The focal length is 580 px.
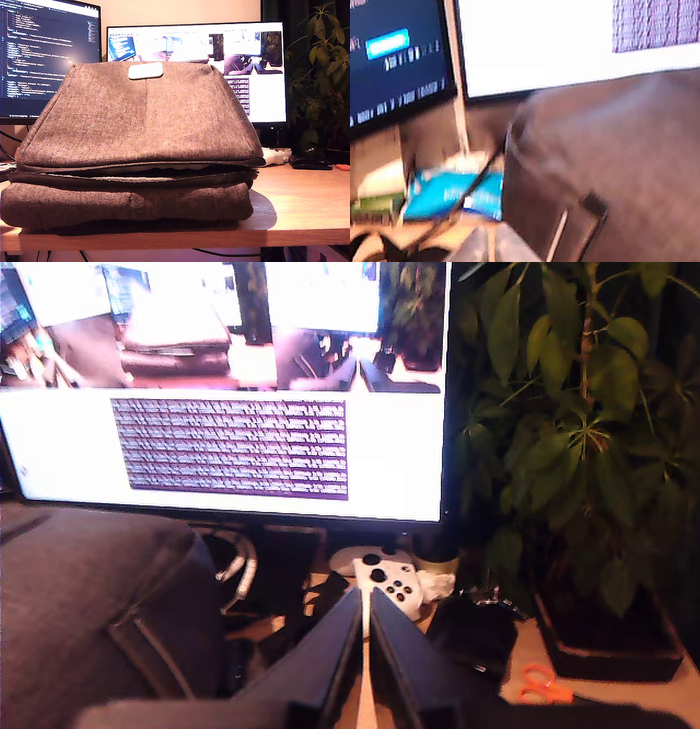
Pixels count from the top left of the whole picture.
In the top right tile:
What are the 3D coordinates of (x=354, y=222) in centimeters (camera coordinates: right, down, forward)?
(-17.8, 9.6, 60.0)

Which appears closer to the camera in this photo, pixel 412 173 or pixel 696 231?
pixel 696 231

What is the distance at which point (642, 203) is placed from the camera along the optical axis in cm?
34.0

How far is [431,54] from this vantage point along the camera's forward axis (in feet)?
1.842

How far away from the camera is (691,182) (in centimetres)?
33.8

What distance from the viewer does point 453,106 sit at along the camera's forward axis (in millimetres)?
639

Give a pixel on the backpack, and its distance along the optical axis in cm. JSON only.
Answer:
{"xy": [694, 214], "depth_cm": 32.0}

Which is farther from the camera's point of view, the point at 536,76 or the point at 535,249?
the point at 536,76

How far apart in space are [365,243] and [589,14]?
1.047 feet

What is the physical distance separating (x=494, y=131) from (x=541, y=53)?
12.2 cm

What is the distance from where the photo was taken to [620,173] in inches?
14.31

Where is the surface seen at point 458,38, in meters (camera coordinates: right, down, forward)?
(-0.067, -0.093, 0.577)

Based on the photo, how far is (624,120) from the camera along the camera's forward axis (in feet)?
1.341

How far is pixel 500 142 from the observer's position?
0.686 meters

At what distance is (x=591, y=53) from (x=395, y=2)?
8.41 inches

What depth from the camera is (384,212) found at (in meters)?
0.595

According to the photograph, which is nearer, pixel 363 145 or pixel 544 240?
pixel 544 240

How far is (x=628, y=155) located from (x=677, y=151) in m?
0.029
